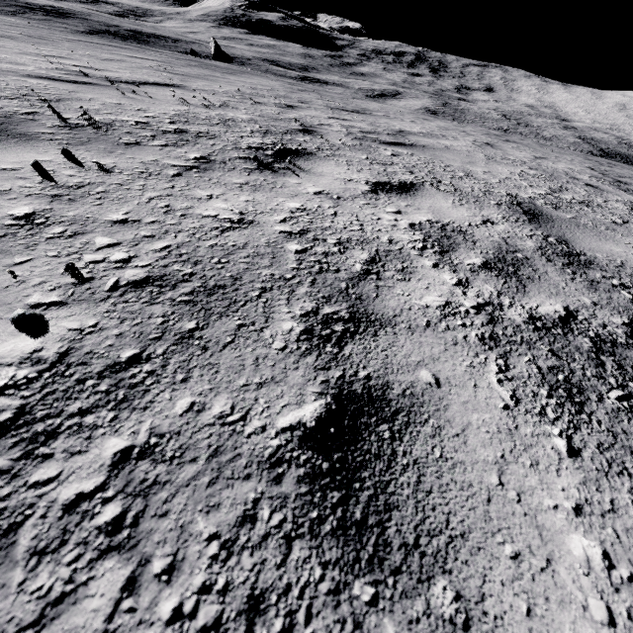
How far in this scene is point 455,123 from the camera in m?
10.6

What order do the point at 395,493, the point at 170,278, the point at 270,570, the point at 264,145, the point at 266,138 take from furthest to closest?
the point at 266,138, the point at 264,145, the point at 170,278, the point at 395,493, the point at 270,570

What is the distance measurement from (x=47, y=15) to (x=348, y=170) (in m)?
111

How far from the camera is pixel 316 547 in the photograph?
0.55 meters

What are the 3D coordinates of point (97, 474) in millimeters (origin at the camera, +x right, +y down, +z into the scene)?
(-405, 291, 584)

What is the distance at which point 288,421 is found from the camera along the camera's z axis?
2.39 feet

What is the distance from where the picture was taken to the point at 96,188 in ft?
5.23

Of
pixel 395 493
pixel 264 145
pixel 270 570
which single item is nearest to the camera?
pixel 270 570

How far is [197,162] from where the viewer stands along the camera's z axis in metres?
2.21

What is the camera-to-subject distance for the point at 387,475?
2.20 ft

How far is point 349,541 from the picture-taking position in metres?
0.57

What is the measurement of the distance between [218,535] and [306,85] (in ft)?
59.8

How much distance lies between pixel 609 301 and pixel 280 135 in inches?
126

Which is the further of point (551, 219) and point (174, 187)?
point (551, 219)

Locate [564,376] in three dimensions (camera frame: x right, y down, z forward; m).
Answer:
(0.78, 0.19, 0.99)

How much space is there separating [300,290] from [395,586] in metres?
0.86

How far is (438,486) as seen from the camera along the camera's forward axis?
67 centimetres

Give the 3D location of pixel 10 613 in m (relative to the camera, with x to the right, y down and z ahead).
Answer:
(-0.42, 0.41, 0.44)

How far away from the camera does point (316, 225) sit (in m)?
1.67

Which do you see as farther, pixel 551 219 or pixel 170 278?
pixel 551 219

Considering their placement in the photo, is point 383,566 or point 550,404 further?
point 550,404

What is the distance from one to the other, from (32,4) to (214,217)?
395 ft

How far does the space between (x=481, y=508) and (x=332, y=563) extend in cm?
33
